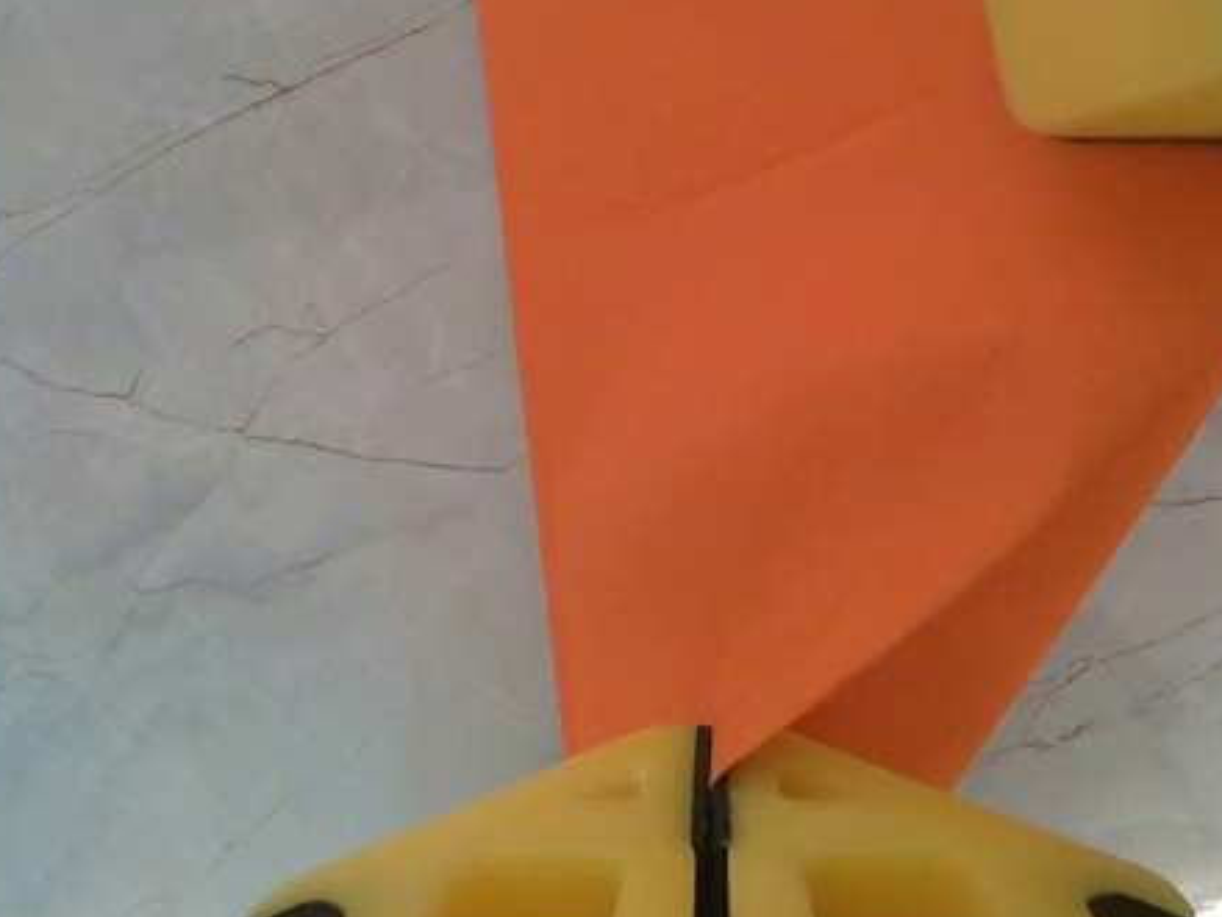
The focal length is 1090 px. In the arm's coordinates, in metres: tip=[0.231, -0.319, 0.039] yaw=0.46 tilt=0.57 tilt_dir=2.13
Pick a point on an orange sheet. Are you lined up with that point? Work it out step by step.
Orange sheet: at (873, 354)
Spot straight below the gripper: (719, 738)
Error right in the picture ≈ 0.016 m
Error up in the picture ≈ 0.040 m
Picture right, in the arm's axes = (cos(yaw), sin(yaw)) = (cos(0.46), sin(0.46)) = (0.896, 0.444)
Picture up, in the arm's axes = (-sin(yaw), cos(yaw)) = (-0.444, 0.896)
Move = error right × picture right + error up × picture up = 0.016 × (0.896, 0.444) + 0.040 × (-0.444, 0.896) = (-0.003, 0.043) m
Target = tip + move = (0.231, -0.319) + (-0.003, 0.043) = (0.228, -0.276) m
Distance to move = √((-0.003)² + 0.043²) = 0.043 m
Lined up (within 0.02 m)? 0.043 ≥ 0.02, so no
